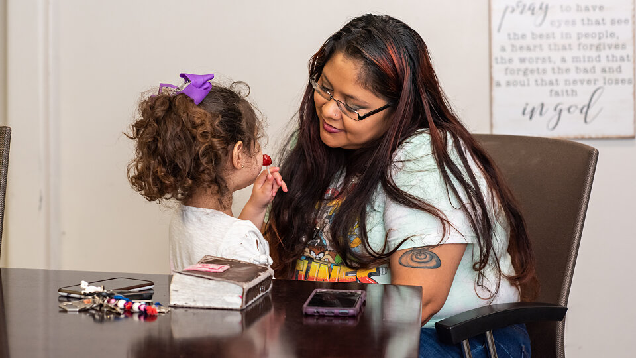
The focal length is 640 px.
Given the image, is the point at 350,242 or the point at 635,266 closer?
the point at 350,242

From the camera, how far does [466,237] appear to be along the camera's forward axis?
1.37 meters

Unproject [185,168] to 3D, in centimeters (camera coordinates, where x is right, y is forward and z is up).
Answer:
(-28, 135, 2)

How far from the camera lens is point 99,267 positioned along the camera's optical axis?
9.28 feet

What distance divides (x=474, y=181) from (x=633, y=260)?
1.52 m

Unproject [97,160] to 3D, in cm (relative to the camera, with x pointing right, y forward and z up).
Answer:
(-96, 279, 8)

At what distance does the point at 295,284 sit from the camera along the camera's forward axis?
106 centimetres

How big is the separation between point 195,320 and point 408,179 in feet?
2.34

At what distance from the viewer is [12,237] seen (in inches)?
109

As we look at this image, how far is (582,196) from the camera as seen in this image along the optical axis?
1542 mm

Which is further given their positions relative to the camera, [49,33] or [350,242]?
[49,33]

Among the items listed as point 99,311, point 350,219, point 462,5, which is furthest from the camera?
point 462,5

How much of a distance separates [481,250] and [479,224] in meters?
0.06

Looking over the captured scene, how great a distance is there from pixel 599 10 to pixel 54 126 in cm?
229

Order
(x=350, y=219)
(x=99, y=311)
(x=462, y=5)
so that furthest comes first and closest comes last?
(x=462, y=5)
(x=350, y=219)
(x=99, y=311)

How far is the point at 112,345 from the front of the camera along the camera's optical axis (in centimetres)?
75

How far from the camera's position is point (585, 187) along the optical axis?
155cm

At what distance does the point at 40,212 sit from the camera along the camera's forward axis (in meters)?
2.78

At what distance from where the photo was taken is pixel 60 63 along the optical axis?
277 centimetres

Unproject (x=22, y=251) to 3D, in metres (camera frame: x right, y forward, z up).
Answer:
(-1.28, 2.77, -0.31)

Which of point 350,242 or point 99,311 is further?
point 350,242

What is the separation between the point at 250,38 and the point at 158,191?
140cm

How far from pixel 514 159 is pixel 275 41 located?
1.22 metres
